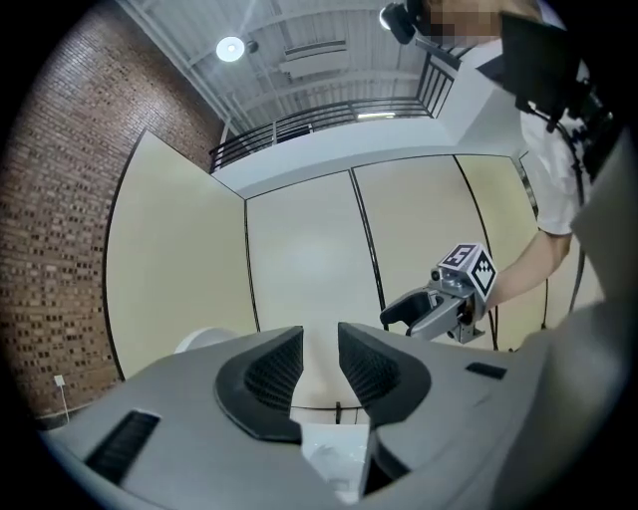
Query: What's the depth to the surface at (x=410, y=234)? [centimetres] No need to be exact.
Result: That's 87 centimetres.
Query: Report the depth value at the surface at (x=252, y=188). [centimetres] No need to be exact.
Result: Close to 190 centimetres.
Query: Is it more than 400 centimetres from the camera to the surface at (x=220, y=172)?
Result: No
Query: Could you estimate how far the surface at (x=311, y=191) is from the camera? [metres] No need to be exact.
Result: Approximately 1.04 metres.
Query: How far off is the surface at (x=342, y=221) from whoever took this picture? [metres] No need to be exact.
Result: The surface at (x=342, y=221) sits about 0.97 metres away.
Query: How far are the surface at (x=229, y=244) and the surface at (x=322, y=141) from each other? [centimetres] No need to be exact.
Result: Close to 184 centimetres.
